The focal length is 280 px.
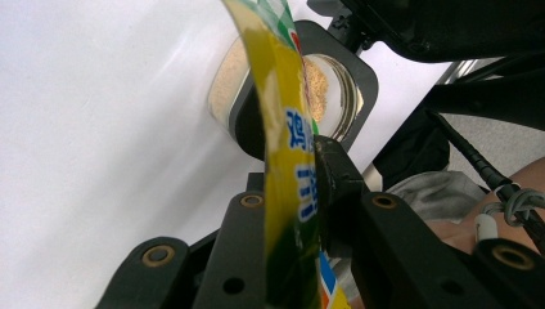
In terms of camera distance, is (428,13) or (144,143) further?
(144,143)

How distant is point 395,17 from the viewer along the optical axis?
0.13m

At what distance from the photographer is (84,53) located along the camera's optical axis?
169 mm

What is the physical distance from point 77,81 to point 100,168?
0.06m

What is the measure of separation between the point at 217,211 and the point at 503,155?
1.52 m

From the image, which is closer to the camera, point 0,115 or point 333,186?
point 333,186

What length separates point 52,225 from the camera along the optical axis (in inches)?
7.76

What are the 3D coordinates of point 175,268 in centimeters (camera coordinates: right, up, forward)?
(-2.0, -2.3, 5.7)

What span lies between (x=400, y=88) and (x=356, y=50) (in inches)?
5.90

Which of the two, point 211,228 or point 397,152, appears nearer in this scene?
point 211,228

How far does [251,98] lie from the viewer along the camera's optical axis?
13.6cm

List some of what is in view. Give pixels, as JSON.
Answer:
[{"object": "yellow foil seasoning bag", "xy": [287, 160]}]

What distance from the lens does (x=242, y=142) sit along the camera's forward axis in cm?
14.2

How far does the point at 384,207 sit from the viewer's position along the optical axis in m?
0.07

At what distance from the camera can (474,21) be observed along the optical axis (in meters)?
0.11

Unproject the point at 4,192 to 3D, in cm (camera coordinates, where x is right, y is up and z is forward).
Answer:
(-17.3, -2.4, 17.9)

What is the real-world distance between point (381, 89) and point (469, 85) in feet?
0.80

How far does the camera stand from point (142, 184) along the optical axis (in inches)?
8.32
